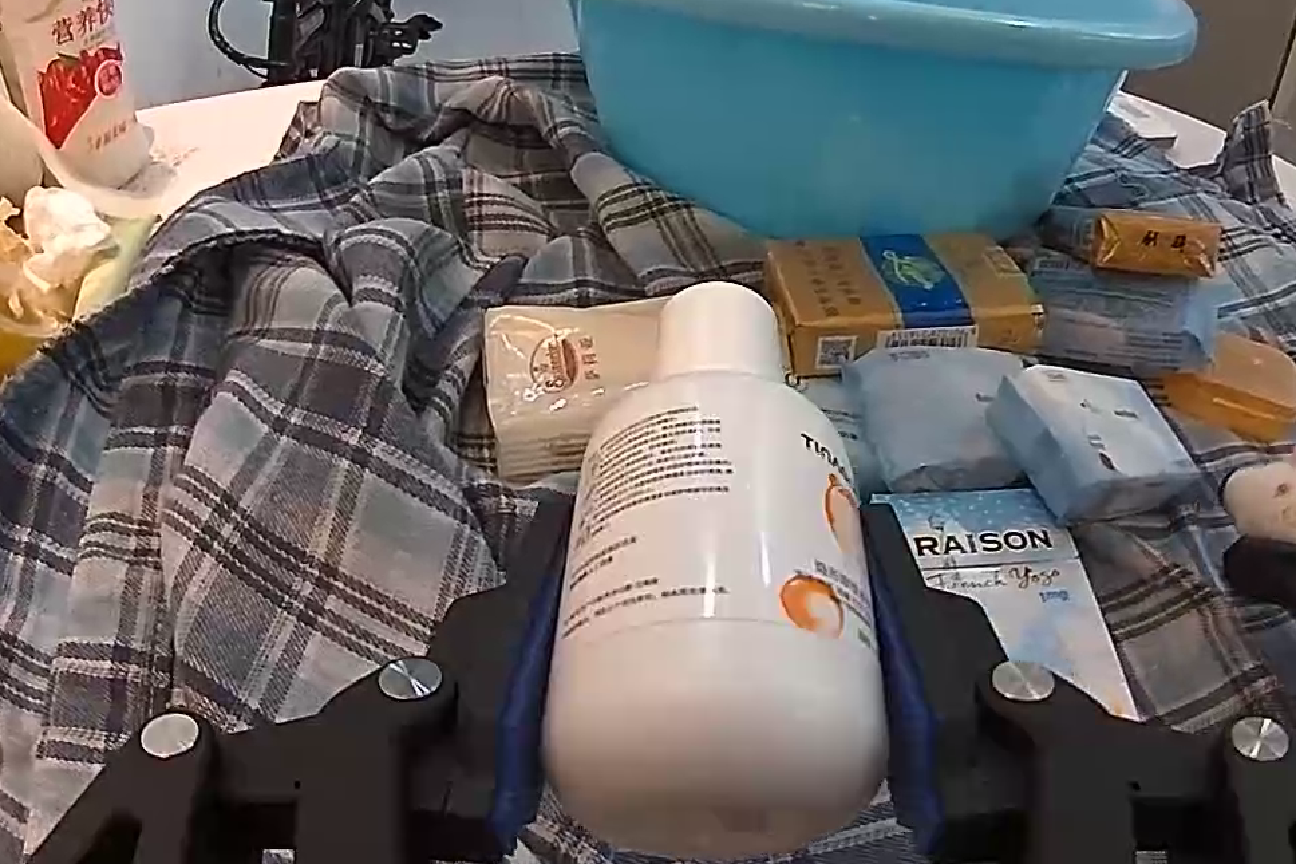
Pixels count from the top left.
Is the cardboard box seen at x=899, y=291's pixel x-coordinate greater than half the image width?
Yes.

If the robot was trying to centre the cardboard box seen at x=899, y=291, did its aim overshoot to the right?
No.

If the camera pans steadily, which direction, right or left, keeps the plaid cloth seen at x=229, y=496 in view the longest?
Left.

